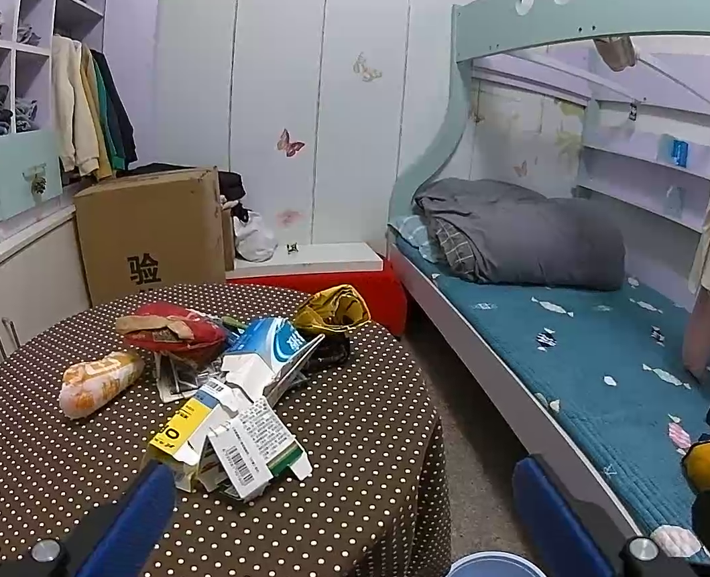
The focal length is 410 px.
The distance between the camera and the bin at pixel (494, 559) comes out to 0.640 m.
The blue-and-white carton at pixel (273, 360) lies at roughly 0.396 m from the camera.
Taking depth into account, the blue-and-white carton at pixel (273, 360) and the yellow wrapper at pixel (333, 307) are 0.089 m apart.
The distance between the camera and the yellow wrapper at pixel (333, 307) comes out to 0.442 m.
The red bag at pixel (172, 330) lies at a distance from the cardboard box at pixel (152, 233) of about 0.927 m.
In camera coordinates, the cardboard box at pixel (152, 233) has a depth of 1.153 m.
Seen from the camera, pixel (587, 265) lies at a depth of 1.526 m.
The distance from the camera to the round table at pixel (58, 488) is 0.254 m.
